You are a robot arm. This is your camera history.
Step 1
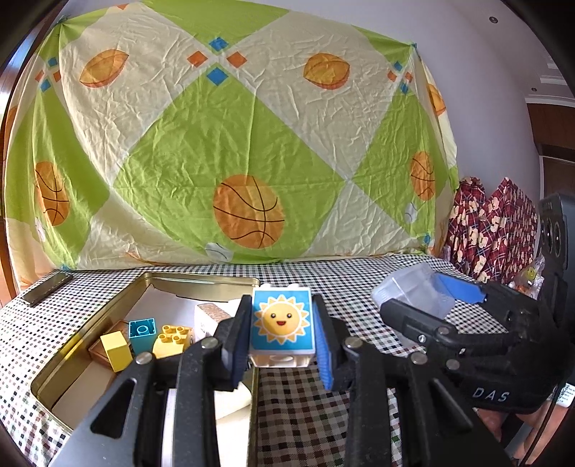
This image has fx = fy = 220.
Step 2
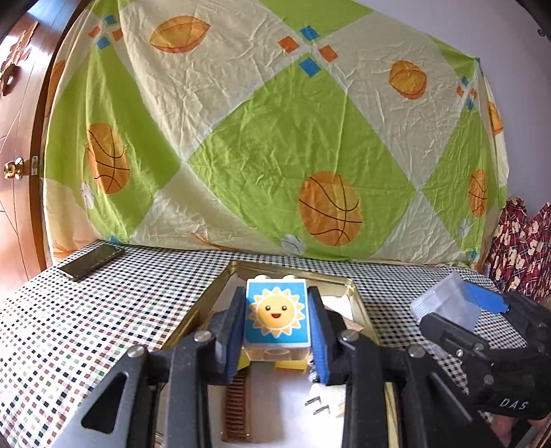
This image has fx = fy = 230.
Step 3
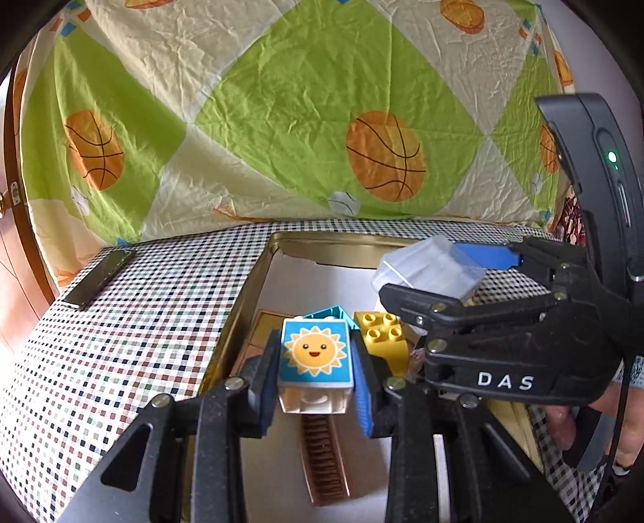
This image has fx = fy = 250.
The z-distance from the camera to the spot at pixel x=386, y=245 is 284 millimetres.
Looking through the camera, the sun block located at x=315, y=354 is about 104 millimetres away.
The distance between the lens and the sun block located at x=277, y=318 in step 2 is 98 millimetres.
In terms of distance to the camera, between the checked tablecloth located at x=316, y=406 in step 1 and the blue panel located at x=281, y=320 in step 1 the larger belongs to the checked tablecloth.
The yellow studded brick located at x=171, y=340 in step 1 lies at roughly 184 millimetres from the camera.
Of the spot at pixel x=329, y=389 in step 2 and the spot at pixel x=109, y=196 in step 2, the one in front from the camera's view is the spot at pixel x=329, y=389 in step 2.
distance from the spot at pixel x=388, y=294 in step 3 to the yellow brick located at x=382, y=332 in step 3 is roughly 41 millimetres
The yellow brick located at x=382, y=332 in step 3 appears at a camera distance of 165 millimetres.
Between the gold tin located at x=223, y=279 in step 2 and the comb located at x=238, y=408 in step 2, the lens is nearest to the comb.
